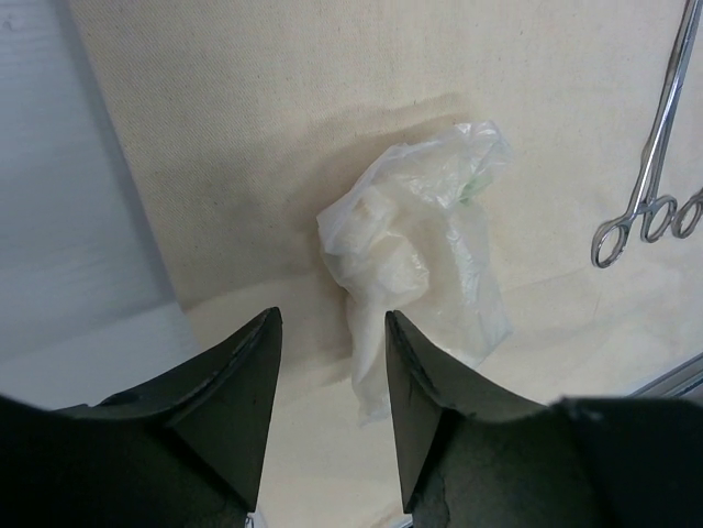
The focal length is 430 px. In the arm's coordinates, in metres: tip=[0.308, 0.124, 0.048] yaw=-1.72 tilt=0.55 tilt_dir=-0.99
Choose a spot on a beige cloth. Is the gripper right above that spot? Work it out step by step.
Beige cloth: pixel (253, 109)
Where the gripper would land: (305, 275)
Gap right in the image ~ -0.014 m
Gap up in the image ~ 0.065 m
Image right, in the arm's axes = (cos(yaw), sin(yaw)) = (cos(-1.72), sin(-1.72)) = (-0.149, -0.989)
Image up, in the arm's axes = (-sin(yaw), cos(yaw)) = (0.989, -0.149)
Move = gap right * image right + gap up * image up = -0.014 * (-0.149, -0.989) + 0.065 * (0.989, -0.149) = (0.066, 0.004) m
New position = tip + move = (0.308, 0.124) + (0.066, 0.004) = (0.374, 0.128) m
Distance to move = sqrt(0.066**2 + 0.004**2) = 0.066 m
Lined up (within 0.02 m)? 0.066 >= 0.02, so no
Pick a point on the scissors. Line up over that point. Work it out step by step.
Scissors: pixel (645, 204)
Where the gripper would land: (305, 275)
Gap right in the image ~ 0.215 m
Gap up in the image ~ -0.005 m, ignoring height (the point only appears above the landing spot because of the viewpoint)
Image right, in the arm's axes = (cos(yaw), sin(yaw)) = (cos(-1.72), sin(-1.72)) = (-0.149, -0.989)
Image up, in the arm's axes = (-sin(yaw), cos(yaw)) = (0.989, -0.149)
Move = gap right * image right + gap up * image up = 0.215 * (-0.149, -0.989) + (-0.005) * (0.989, -0.149) = (-0.037, -0.212) m
New position = tip + move = (0.308, 0.124) + (-0.037, -0.212) = (0.271, -0.088) m
Distance to move = sqrt((-0.037)**2 + (-0.212)**2) = 0.215 m
Lined up before the move (within 0.02 m)? 0.215 >= 0.02, so no
